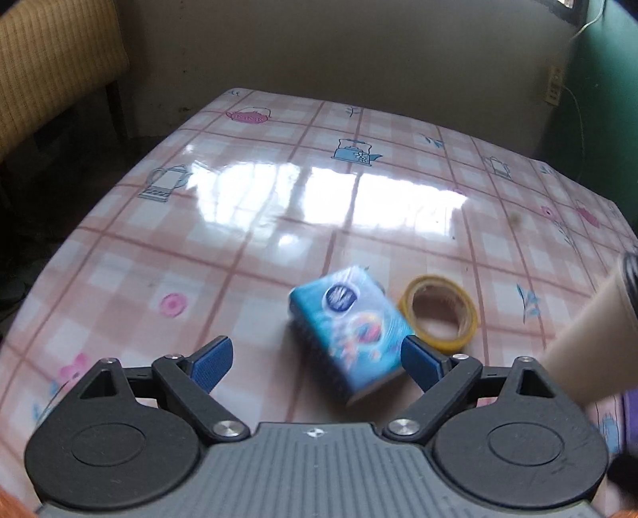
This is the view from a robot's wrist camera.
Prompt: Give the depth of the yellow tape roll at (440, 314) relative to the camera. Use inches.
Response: 7.9 inches

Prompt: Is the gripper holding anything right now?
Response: No, nothing

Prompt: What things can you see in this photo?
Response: Gripper, table with checked cover, blue pack, yellow tape roll, beige cylindrical object, woven chair

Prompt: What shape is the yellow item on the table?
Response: A ring

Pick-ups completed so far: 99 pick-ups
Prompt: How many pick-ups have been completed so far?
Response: 99 pick-ups

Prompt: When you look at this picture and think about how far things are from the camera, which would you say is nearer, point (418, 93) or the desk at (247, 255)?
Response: the desk at (247, 255)

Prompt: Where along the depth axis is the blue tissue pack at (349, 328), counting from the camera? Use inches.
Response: 6.4 inches

